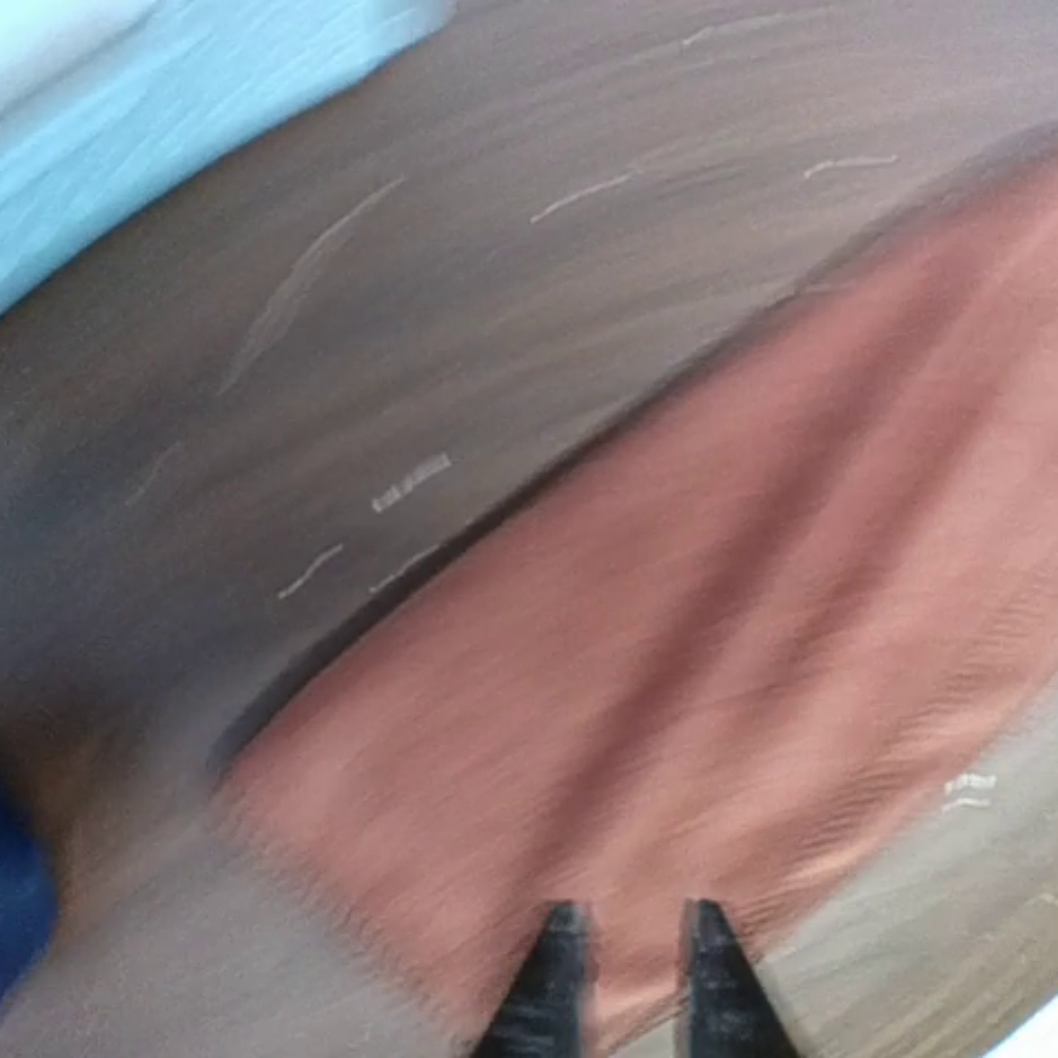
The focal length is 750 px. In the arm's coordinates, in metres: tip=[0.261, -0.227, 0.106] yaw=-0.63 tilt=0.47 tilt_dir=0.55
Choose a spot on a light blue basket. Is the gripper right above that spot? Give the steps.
Light blue basket: at (120, 149)
Spot straight below the gripper: (565, 756)
Offset right in the picture: about -0.116 m
Offset up in the picture: about 0.151 m
Picture right, in the arm's axes = (cos(yaw), sin(yaw)) = (cos(-0.63), sin(-0.63)) = (0.808, -0.589)
Picture up, in the arm's axes = (-sin(yaw), cos(yaw)) = (0.589, 0.808)
Move = offset right * picture right + offset up * picture up = -0.116 * (0.808, -0.589) + 0.151 * (0.589, 0.808) = (-0.005, 0.190) m
Goal = tip + move = (0.261, -0.227) + (-0.005, 0.190) = (0.256, -0.037) m
Length of the move = sqrt((-0.005)^2 + 0.190^2) = 0.190 m
Lined up (within 0.02 m)? 0.190 >= 0.02, so no
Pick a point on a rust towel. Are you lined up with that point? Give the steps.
Rust towel: at (786, 593)
Spot straight below the gripper: (565, 756)
Offset right in the picture: about 0.060 m
Offset up in the picture: about 0.041 m
Picture right, in the arm's axes = (cos(yaw), sin(yaw)) = (cos(-0.63), sin(-0.63)) = (0.808, -0.589)
Picture up, in the arm's axes = (-sin(yaw), cos(yaw)) = (0.589, 0.808)
Move = offset right * picture right + offset up * picture up = 0.060 * (0.808, -0.589) + 0.041 * (0.589, 0.808) = (0.073, -0.002) m
Goal = tip + move = (0.261, -0.227) + (0.073, -0.002) = (0.334, -0.229) m
Length of the move = sqrt(0.073^2 + (-0.002)^2) = 0.073 m
Lined up (within 0.02 m)? 0.073 >= 0.02, so no
